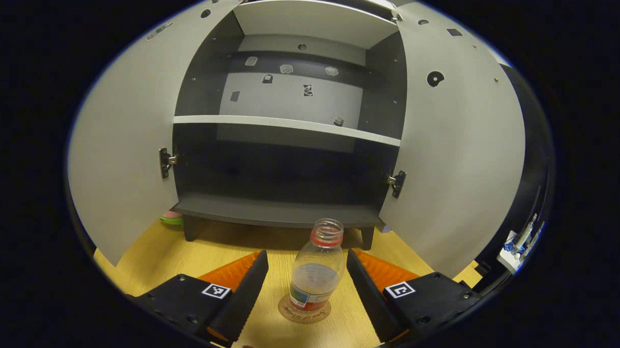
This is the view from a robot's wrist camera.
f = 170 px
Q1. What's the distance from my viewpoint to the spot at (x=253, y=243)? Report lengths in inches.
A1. 13.7 inches

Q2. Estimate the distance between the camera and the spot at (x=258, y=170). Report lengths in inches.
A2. 20.5 inches

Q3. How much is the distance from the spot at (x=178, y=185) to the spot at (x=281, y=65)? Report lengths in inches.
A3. 20.4 inches

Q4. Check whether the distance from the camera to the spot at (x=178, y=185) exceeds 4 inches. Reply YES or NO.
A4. YES

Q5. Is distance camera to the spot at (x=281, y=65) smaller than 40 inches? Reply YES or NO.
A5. YES

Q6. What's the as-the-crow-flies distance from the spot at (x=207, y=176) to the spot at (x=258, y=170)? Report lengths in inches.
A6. 6.8 inches

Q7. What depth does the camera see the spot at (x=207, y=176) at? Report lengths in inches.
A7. 16.1 inches

